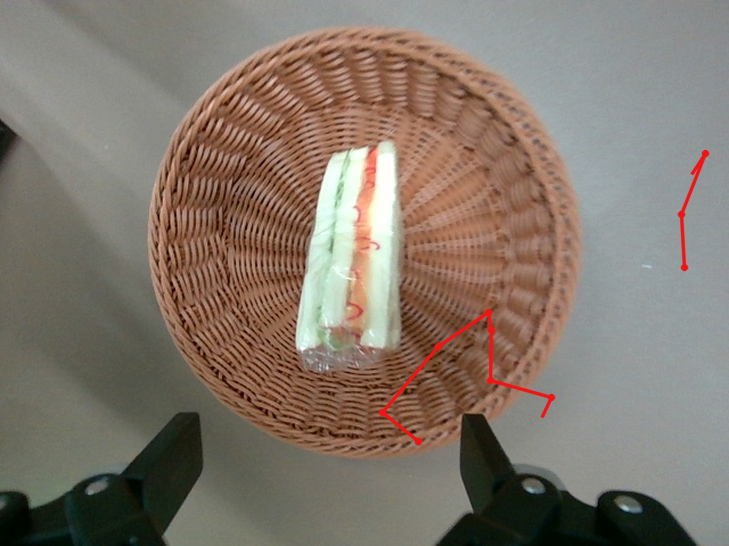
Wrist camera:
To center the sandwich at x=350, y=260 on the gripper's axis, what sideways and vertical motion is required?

0.3 centimeters to the right / 4.8 centimeters up

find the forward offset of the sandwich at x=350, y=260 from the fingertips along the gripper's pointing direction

9.2 centimeters

